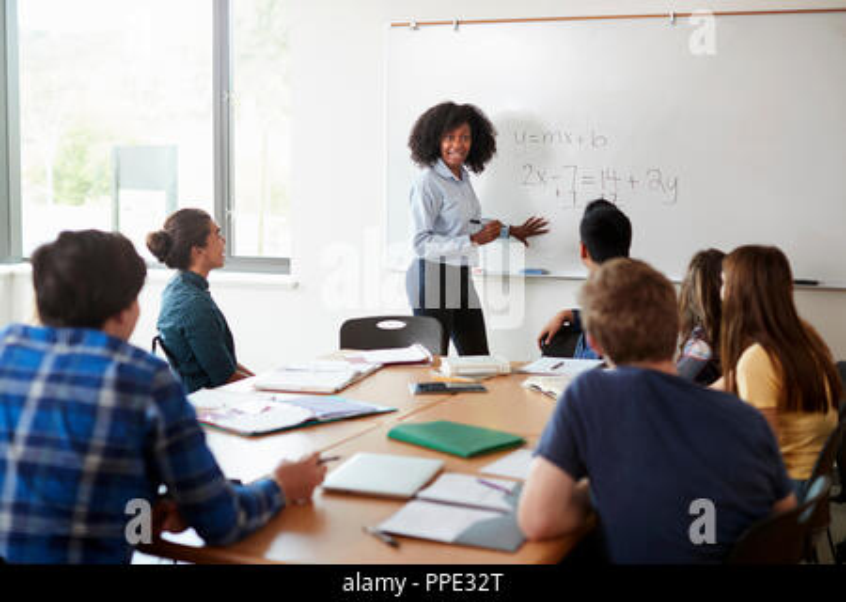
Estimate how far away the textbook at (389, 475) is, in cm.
192.7
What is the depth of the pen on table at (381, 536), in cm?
161.0
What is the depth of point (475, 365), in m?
3.104
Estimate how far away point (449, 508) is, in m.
1.708
